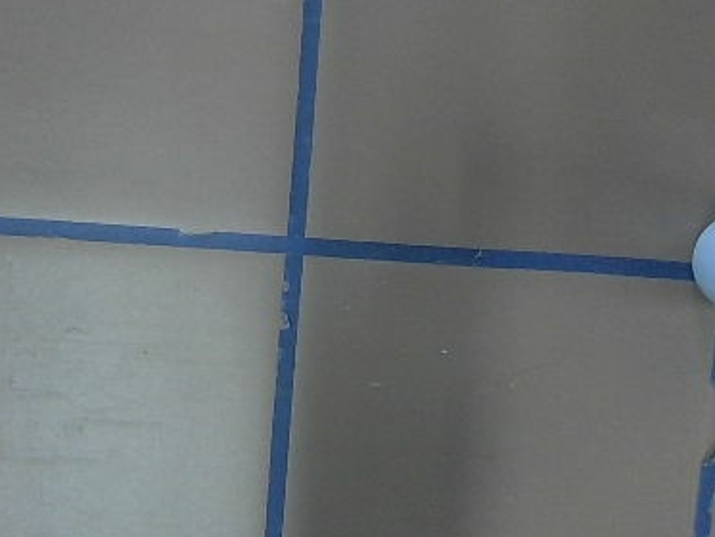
How far from the surface at (700, 518) is the surface at (487, 325)?
(A) 6.4 in (B) 11.3 in
A
What is the distance between the camera and the surface at (110, 181)?
(A) 2.0 in (B) 8.9 in (C) 18.5 in (D) 4.2 in
C
What depth does the camera see the surface at (700, 518) at?
(A) 71.6 in (B) 38.3 in (C) 20.5 in
C
Determine whether the surface at (376, 211) is positioned at a distance of less than 30 in from the camera.
(A) No (B) Yes
B
What's the depth to the surface at (248, 520)?
(A) 29.3 in (B) 19.4 in
B
What's the depth to the surface at (152, 357)?
(A) 18.9 in (B) 34.2 in (C) 61.9 in
A
Determine whether the surface at (487, 325) is positioned at a distance of less than 8 in from the camera.
(A) No (B) Yes
A
From the surface at (66, 213), how far is the surface at (152, 357)?
(A) 7.1 in (B) 3.6 in
B
